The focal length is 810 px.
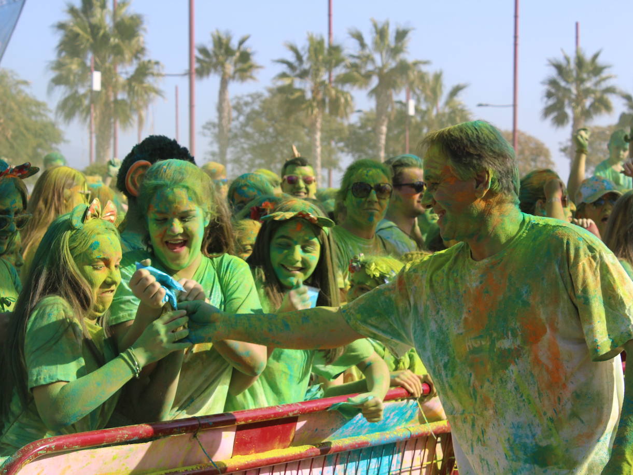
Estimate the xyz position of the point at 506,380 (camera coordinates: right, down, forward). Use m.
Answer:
(0.61, 0.46, 2.59)

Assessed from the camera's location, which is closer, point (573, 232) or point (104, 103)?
point (573, 232)

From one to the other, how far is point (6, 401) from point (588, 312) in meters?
2.20

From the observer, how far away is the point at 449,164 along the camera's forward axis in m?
2.67

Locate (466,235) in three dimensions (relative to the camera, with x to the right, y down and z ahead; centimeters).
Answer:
(50, -1, 267)

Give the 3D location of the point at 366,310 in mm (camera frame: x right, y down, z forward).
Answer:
(187, 273, 3029)

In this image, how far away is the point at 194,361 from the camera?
3.42 metres

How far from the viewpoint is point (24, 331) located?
10.0 feet

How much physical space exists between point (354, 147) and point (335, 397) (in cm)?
5837

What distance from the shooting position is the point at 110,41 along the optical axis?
44024 mm

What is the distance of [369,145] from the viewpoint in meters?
60.8

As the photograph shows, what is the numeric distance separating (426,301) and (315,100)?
132ft

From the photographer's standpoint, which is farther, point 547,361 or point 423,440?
point 423,440

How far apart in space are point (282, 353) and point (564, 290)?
1.71m

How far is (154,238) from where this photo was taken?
3.52m

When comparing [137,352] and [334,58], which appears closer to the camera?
[137,352]

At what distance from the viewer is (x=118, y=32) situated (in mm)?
44143

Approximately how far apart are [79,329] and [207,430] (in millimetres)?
610

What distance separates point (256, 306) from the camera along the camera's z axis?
142 inches

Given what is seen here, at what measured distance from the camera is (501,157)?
2.65 m

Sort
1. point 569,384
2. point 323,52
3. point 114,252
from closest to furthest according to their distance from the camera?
point 569,384
point 114,252
point 323,52

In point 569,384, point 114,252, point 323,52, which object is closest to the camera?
point 569,384

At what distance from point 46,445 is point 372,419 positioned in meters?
1.45
